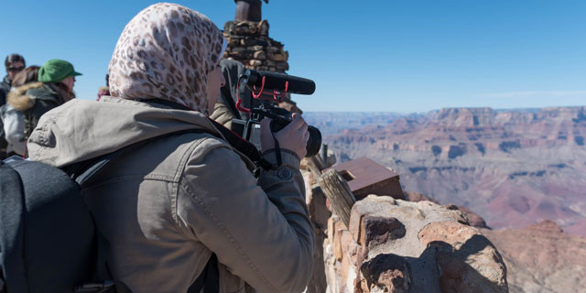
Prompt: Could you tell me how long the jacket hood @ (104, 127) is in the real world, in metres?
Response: About 0.317 metres.

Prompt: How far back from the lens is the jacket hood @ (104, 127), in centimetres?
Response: 67.2 centimetres or so.

